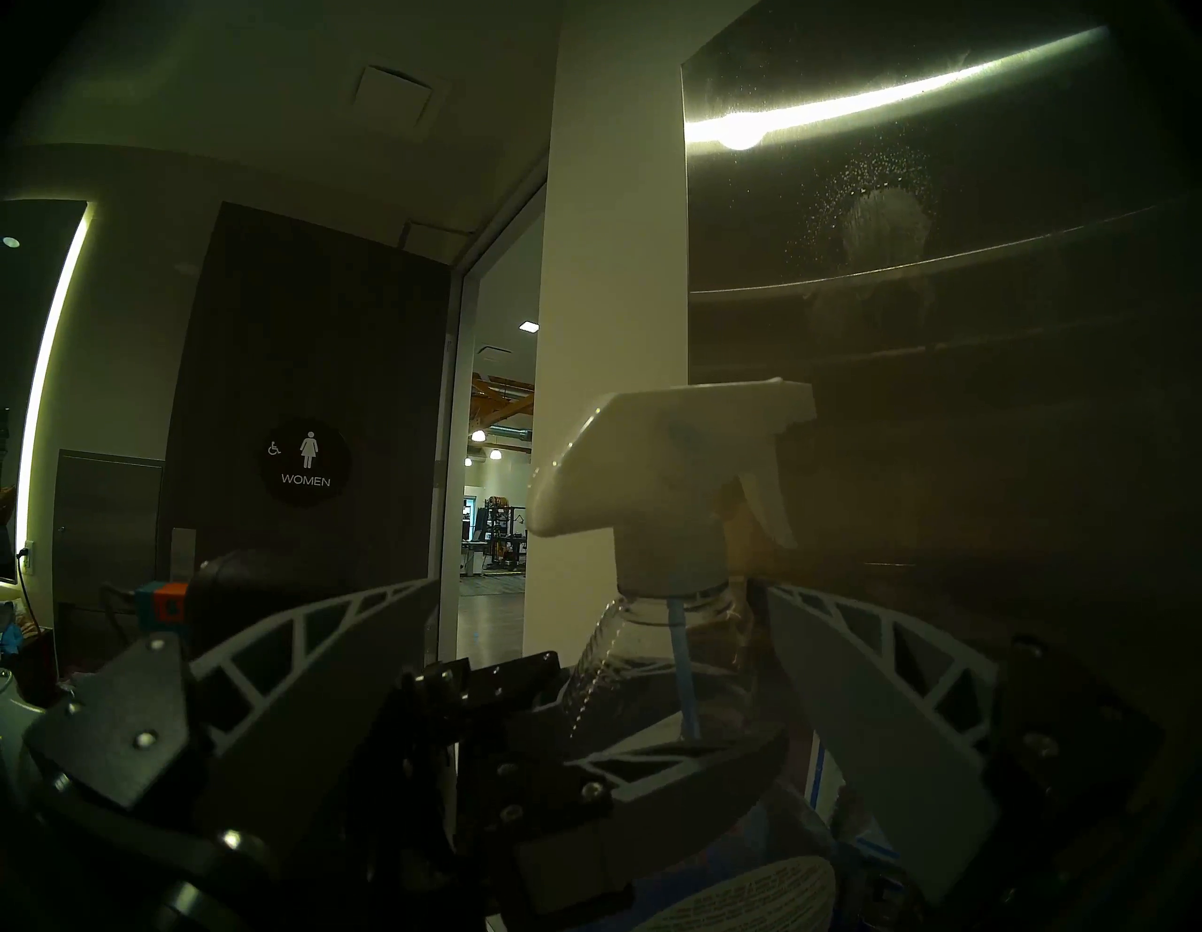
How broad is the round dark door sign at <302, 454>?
I'd say 297 mm.
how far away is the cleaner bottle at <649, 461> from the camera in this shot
Roughly 118 mm.
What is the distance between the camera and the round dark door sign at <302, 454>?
About 1488 mm from the camera.
